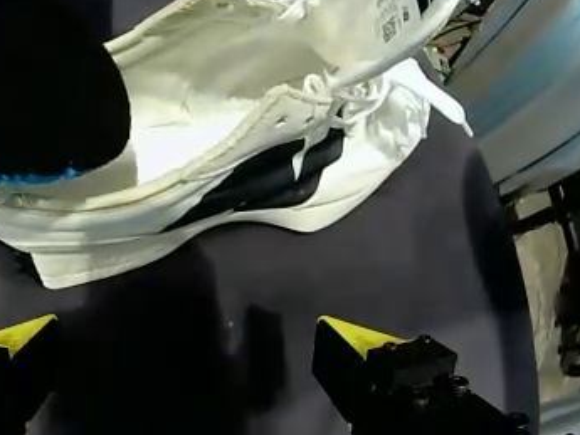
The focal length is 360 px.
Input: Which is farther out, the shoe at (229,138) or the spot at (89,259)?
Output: The spot at (89,259) is the more distant one.
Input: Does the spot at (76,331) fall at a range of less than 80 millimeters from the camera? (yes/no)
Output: No
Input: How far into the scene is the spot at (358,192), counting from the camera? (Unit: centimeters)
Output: That's 21.4 centimeters.
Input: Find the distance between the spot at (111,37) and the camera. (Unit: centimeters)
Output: The depth is 21.6 centimeters.
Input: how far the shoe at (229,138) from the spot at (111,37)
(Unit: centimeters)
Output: About 18.4 centimeters.
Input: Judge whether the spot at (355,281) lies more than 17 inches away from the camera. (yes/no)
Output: No
